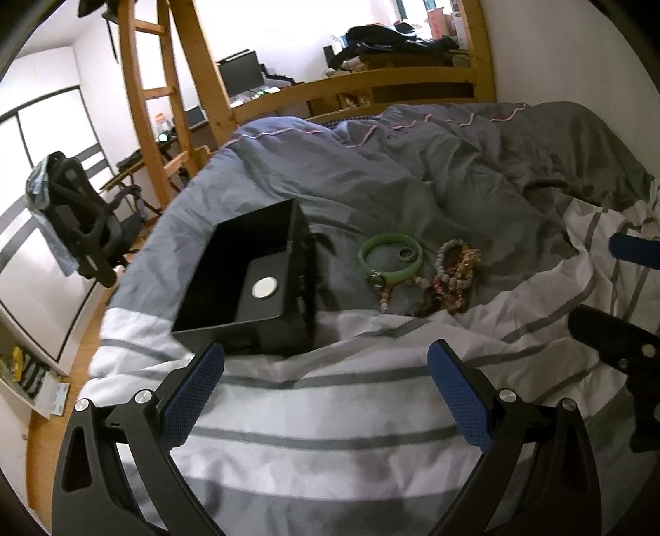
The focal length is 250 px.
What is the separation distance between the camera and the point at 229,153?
0.52 metres

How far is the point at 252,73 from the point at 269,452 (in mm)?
2089

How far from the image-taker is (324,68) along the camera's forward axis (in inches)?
59.47

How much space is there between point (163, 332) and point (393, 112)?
0.73 m

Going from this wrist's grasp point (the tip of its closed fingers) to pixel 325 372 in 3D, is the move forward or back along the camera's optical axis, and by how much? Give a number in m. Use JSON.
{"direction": "forward", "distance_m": 0.067}

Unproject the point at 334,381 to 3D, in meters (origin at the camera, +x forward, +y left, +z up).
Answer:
(0.191, -0.005, -0.085)

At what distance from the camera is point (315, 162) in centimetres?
42.1

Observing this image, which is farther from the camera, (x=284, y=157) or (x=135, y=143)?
(x=135, y=143)

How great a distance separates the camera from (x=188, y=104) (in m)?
1.52

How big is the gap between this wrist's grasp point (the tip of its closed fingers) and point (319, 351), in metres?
0.08

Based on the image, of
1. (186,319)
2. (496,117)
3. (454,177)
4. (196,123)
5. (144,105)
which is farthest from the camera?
(196,123)

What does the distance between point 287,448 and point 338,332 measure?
0.365 feet

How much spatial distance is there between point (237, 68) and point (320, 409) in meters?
2.10

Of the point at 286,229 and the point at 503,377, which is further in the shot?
the point at 286,229

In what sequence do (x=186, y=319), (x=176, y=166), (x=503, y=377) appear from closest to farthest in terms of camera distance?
1. (x=503, y=377)
2. (x=186, y=319)
3. (x=176, y=166)

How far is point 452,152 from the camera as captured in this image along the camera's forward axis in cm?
31.4

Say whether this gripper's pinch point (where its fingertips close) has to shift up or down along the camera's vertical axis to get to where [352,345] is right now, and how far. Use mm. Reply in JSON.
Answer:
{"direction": "down", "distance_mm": 24}

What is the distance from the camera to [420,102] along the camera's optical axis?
790 millimetres

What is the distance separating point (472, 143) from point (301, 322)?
48.2 centimetres

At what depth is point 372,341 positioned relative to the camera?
0.680 ft

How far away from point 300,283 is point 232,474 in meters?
0.18

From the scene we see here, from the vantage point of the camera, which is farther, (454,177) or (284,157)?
(284,157)

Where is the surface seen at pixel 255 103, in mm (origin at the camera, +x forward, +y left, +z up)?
(743, 259, 621)

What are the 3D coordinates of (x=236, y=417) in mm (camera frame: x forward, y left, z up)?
(186, 78, -123)

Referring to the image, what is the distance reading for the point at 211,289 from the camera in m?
0.27

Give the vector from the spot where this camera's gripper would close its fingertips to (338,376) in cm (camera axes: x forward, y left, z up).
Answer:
(6.2, -0.9, -4.7)

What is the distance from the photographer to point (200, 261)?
0.26 m
